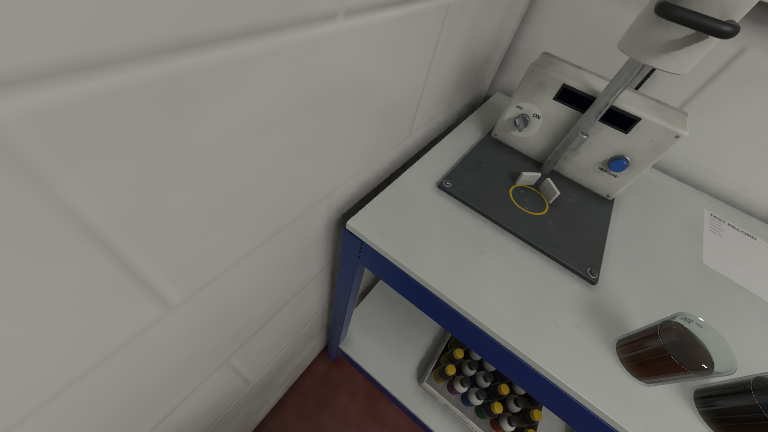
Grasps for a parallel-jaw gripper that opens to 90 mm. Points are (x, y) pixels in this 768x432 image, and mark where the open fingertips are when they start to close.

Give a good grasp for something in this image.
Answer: [[635, 319], [688, 391]]

